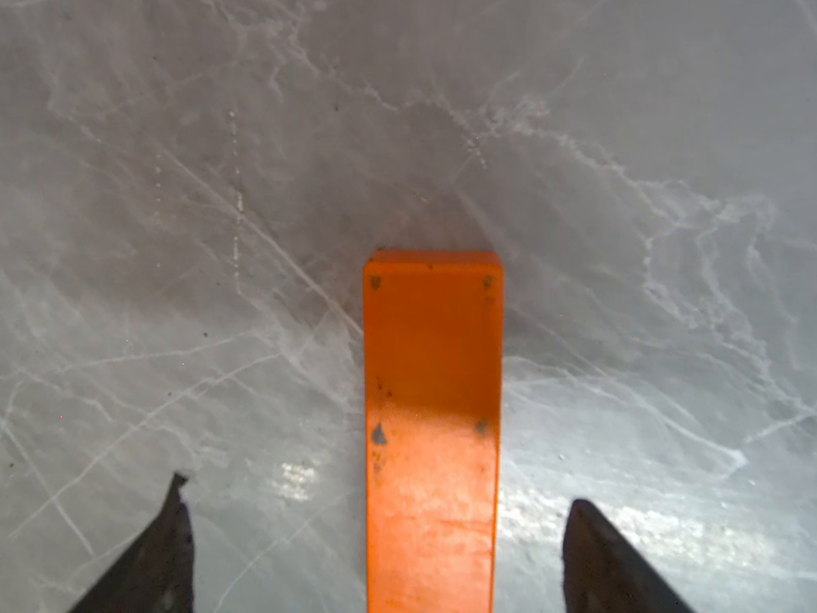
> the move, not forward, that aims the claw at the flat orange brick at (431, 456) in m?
Right by 0.01 m, then up by 0.00 m.
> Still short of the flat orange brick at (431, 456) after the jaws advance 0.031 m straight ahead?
Nope.
